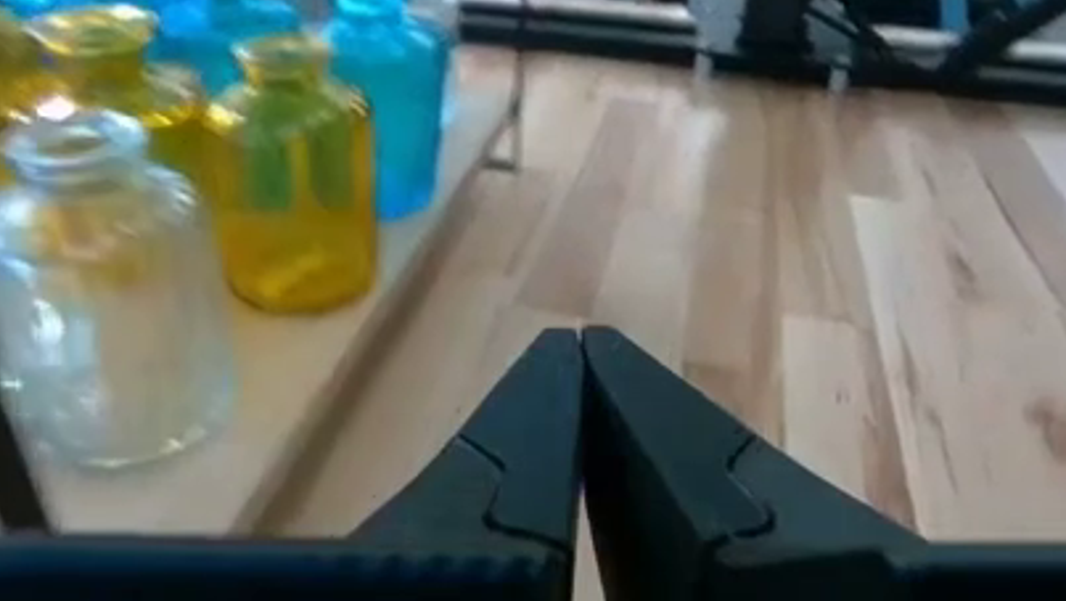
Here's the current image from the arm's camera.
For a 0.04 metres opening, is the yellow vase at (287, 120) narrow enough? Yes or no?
No
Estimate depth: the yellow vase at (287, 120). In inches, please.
11.7 inches
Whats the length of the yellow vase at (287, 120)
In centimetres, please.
10.1 centimetres
